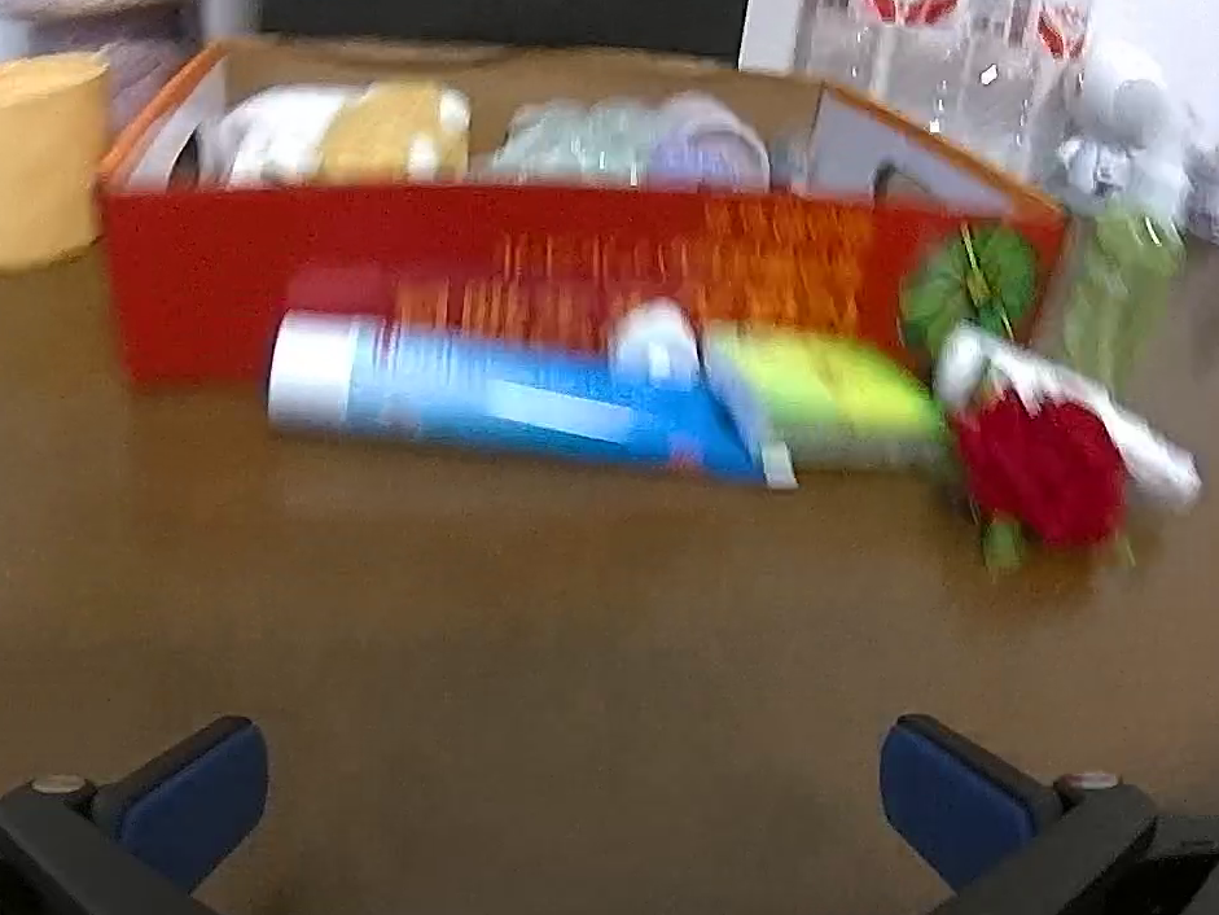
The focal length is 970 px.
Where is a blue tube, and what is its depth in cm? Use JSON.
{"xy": [496, 398], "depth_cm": 26.4}
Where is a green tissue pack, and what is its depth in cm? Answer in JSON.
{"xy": [821, 390], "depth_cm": 27.7}
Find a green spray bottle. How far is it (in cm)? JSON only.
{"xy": [1118, 275], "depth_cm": 28.2}
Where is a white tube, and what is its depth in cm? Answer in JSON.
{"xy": [1126, 429], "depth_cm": 27.6}
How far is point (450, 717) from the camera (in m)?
0.191
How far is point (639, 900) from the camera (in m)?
0.159
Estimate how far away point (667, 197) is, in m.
0.274
